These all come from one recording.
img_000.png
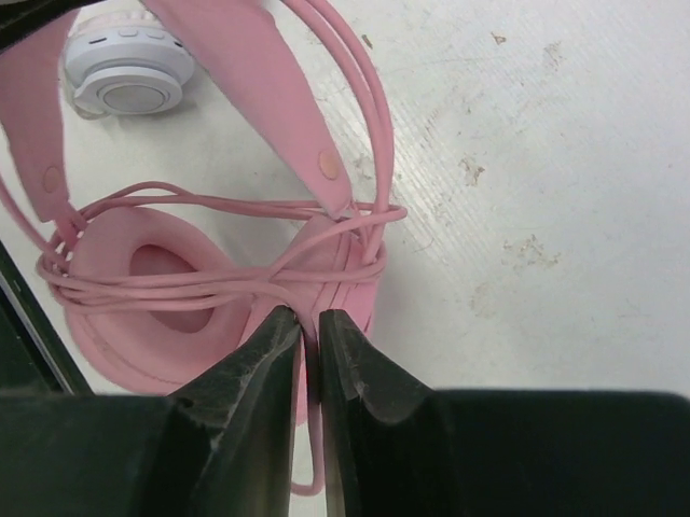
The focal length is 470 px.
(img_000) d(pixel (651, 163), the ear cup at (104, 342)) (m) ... 0.351
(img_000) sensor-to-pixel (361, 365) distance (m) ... 0.093
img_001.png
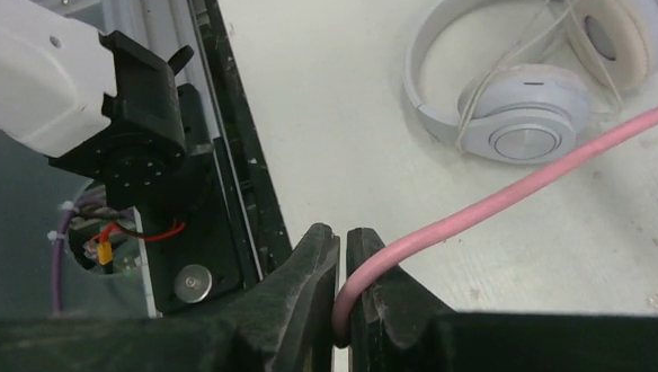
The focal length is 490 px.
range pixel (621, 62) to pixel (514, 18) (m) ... 0.113
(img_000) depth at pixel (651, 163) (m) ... 0.322
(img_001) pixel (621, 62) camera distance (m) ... 0.345
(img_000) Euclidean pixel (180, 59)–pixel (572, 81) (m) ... 0.271
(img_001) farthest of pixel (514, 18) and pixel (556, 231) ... pixel (514, 18)
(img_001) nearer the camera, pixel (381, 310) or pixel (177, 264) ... pixel (381, 310)
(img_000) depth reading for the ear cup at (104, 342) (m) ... 0.211
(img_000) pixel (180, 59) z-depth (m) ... 0.319
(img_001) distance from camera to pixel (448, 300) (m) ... 0.351
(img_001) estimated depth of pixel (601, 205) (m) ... 0.354
